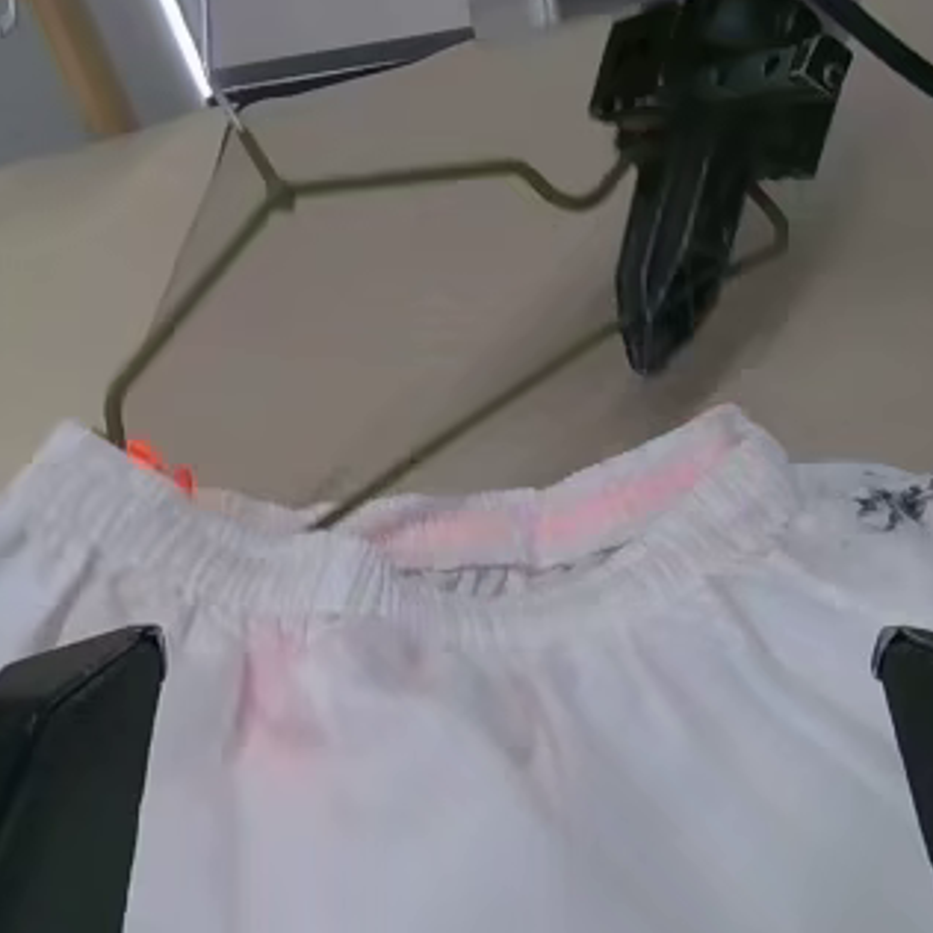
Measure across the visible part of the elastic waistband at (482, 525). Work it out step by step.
Actual span ≈ 22.1 cm
Edge pixels: (34, 537), (790, 517)
Span in pixels = √((790 − 34)² + (537 − 517)²) = 756 px
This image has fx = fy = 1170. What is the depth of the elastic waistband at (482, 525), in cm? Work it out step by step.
Distance from the camera = focal length × actual span / span in pixels = 1170 × 22.1 / 756 = 34.2 cm
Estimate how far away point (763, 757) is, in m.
0.27
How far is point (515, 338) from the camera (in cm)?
44.0
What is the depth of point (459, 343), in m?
0.45
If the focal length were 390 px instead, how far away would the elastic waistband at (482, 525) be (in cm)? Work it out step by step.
Distance from the camera = focal length × actual span / span in pixels = 390 × 22.1 / 756 = 11.4 cm
